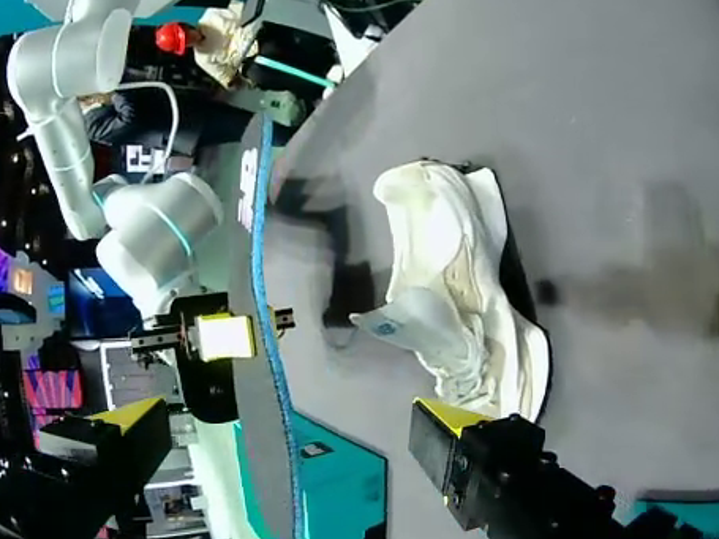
> Which sits closer to the camera, point <533, 263> or the insole at <267, 397>, in this frame?
the insole at <267, 397>
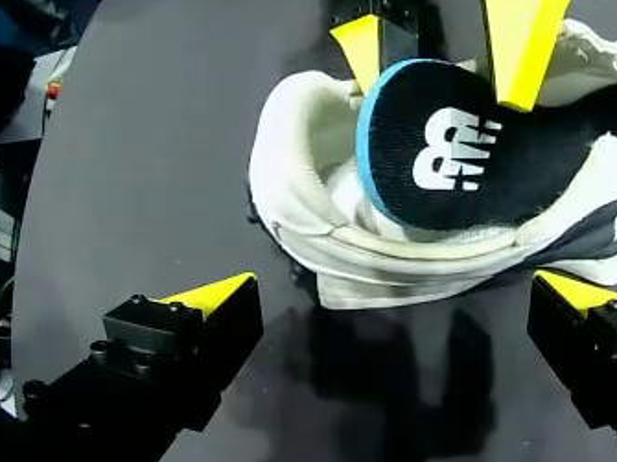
> Which sits closer to the camera, point <498, 396> or the white logo at <452, 150>, in this frame?
the white logo at <452, 150>
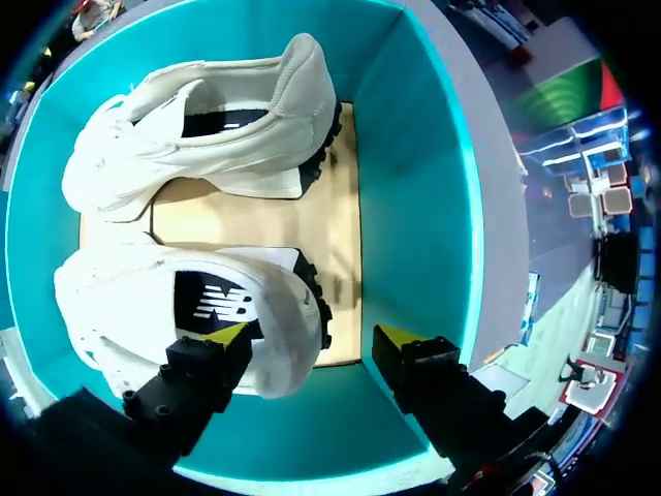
> Which sits closer to the camera, the card floor at <346, 207> or point <150, 160>, in this frame?
point <150, 160>
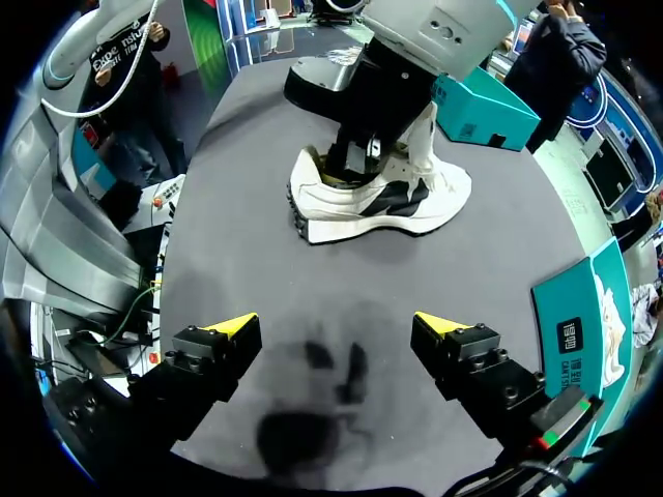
> Which sits closer to the camera, point <271, 265> or the shoe at <378, 191>, in this frame?
the shoe at <378, 191>
